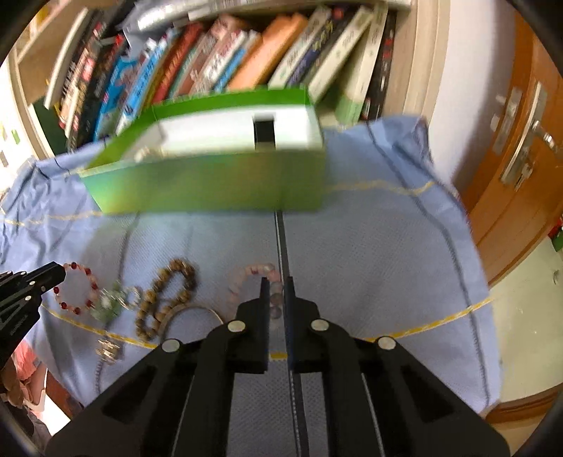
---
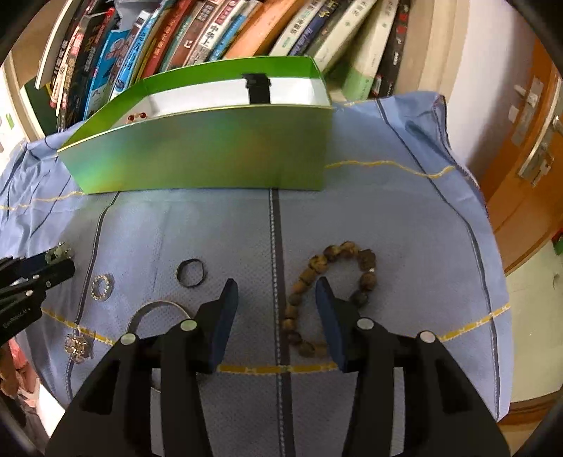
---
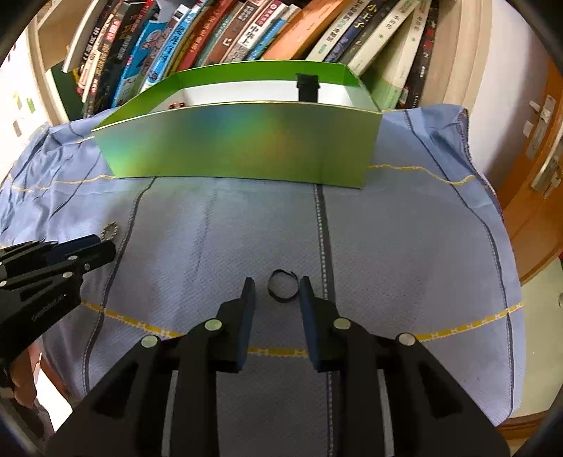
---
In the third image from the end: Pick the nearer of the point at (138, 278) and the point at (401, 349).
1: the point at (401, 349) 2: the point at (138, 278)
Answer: 1
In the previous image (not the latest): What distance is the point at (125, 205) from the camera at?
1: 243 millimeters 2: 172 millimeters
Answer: 2
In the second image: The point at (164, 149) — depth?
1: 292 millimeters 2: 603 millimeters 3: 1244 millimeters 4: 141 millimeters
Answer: 4
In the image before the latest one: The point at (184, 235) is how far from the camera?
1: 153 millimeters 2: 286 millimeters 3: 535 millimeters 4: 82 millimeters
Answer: 1
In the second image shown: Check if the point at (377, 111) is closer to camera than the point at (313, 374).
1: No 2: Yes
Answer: 1
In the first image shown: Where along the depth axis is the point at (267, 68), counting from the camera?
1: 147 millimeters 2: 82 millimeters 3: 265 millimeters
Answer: 3
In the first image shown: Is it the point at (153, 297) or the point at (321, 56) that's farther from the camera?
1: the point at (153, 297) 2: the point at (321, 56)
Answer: 2
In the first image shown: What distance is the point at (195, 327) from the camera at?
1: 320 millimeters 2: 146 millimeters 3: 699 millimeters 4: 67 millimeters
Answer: 2
